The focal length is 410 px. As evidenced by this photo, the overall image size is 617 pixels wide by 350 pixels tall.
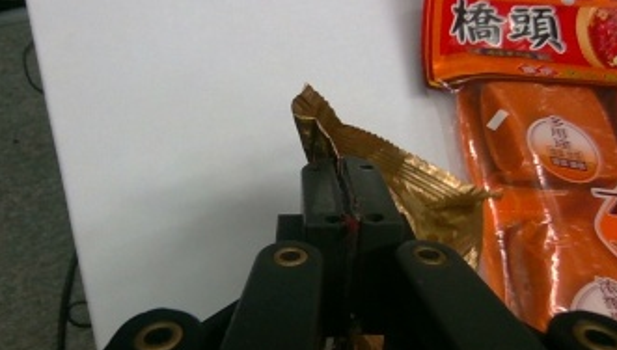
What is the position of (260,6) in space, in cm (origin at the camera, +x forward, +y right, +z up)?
(24.5, -3.0, 10.2)

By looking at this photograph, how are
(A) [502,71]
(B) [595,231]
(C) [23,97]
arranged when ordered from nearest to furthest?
(B) [595,231] → (A) [502,71] → (C) [23,97]

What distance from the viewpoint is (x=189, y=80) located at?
21.5 centimetres

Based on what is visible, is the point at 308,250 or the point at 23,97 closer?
the point at 308,250

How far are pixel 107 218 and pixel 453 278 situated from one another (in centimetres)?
15.9

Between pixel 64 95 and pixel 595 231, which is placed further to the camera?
pixel 64 95

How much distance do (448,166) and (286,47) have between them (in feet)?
0.36

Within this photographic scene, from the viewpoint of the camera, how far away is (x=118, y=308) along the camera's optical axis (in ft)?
0.53

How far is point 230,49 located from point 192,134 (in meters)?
0.06

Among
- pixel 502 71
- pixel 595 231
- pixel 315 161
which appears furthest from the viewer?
pixel 502 71

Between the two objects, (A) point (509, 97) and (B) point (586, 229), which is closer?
(B) point (586, 229)

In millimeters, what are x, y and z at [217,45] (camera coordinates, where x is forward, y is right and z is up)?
(228, -52, 73)

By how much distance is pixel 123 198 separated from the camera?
0.599 feet

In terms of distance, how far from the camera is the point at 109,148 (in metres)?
0.19

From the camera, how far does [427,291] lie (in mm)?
64

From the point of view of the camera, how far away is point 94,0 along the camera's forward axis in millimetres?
237

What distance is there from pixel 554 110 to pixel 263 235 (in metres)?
0.15

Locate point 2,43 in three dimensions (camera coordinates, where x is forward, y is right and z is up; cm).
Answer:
(106.5, -82.4, 35.4)

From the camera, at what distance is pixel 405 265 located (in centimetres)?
7.2

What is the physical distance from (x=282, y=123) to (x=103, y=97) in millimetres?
94

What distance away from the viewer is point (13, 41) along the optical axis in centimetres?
107.2

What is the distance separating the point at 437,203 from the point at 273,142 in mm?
98

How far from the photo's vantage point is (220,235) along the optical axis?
0.18m
